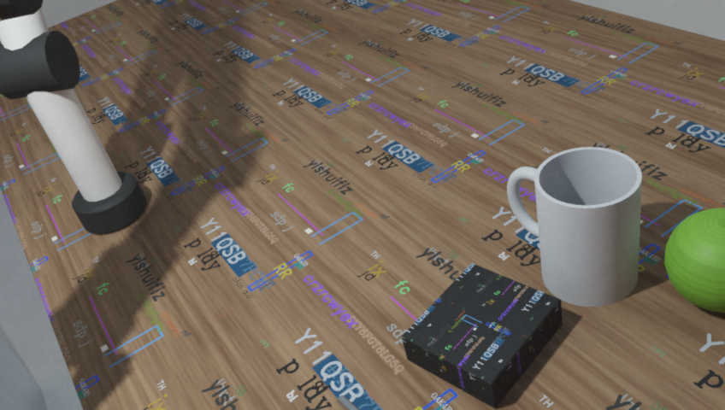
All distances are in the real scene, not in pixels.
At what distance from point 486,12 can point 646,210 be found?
1.542ft

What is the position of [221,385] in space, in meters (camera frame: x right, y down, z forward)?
(-0.107, 0.138, 0.525)

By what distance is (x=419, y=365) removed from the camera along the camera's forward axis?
49.7cm

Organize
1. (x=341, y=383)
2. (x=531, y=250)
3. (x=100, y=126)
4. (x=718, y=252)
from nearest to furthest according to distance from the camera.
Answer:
(x=718, y=252)
(x=341, y=383)
(x=531, y=250)
(x=100, y=126)

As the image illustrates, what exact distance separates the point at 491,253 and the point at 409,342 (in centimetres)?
13.0

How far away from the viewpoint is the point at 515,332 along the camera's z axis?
47.0 cm

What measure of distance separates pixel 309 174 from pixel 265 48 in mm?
365

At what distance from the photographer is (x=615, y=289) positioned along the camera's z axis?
50.0cm

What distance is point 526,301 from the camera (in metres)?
0.49

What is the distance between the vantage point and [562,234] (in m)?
0.48

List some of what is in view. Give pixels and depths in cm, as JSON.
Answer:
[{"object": "box", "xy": [483, 333], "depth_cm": 47.5}]

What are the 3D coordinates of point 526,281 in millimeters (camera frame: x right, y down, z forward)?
(129, 60, 543)

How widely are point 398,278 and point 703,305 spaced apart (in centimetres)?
22.8

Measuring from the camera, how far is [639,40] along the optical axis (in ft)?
2.63

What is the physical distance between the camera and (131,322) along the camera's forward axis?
604 mm

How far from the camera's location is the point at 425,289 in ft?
1.83

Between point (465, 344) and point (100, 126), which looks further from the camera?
point (100, 126)
